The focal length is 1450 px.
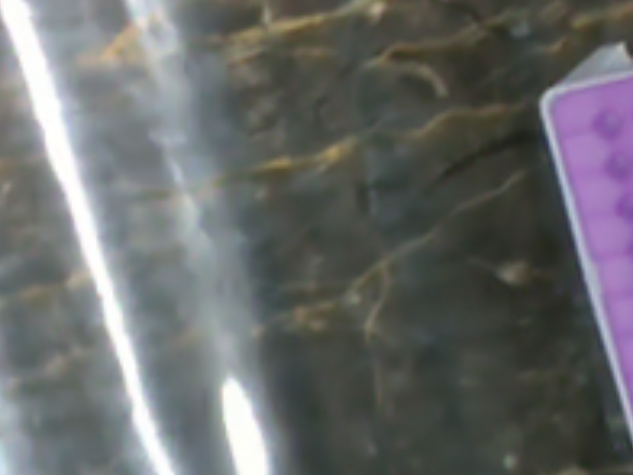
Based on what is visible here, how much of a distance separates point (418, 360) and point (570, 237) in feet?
0.172

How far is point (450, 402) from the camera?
36.8 cm

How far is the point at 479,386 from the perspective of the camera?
1.194 feet

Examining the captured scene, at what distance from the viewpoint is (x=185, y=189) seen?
375 millimetres

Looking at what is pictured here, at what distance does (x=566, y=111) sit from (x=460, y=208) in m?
0.067

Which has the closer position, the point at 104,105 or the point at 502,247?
the point at 502,247

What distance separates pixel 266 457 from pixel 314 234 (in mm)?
67

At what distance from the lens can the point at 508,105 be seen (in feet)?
1.109

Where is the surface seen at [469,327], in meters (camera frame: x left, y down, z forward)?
(-0.038, 0.022, 0.359)

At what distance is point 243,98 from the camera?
0.361 meters

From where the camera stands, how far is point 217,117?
1.199 ft

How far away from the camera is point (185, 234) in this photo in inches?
14.94

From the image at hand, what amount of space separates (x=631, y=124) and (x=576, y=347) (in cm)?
8.3

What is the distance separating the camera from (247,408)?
390 mm

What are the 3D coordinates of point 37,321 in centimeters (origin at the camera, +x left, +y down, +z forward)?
(7.7, 2.3, 40.5)

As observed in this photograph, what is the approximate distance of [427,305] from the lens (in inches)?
14.24

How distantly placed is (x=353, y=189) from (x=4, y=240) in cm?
10.3

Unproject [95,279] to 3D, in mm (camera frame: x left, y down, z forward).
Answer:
(59, 11, 393)

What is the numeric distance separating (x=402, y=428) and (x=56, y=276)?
4.05 inches
